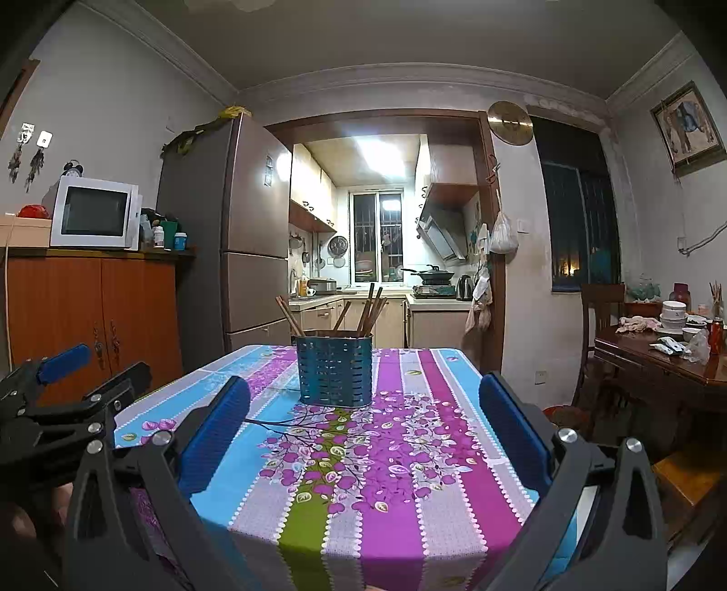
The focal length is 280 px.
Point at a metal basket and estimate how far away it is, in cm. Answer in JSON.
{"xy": [334, 366], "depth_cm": 50.6}
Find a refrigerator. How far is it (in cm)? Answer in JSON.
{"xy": [228, 189], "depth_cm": 105.3}
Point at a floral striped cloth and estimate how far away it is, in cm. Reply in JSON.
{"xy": [400, 493], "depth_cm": 27.0}
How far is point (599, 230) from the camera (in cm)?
152.8
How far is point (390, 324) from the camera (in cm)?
339.8
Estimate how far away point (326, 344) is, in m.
0.50
